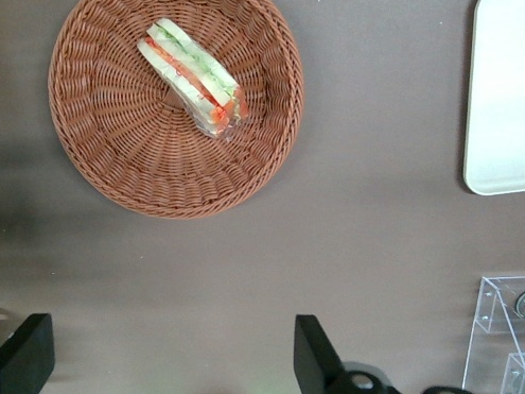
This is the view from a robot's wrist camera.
Ignoring sideways offset, the sandwich is ahead of the fingertips along the tool axis by 0.280 meters.
The sideways correction needed to align the end effector with the reddish-brown wicker basket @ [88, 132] is 0.135 meters to the left.
To bring the jaws onto the reddish-brown wicker basket vertically in the wrist view, the gripper should travel 0.064 meters up.
In the end effector's frame, the sandwich's up/down displacement from the approach line is 0.121 meters up.
As far as I can tell, the reddish-brown wicker basket is 0.514 meters from the camera.
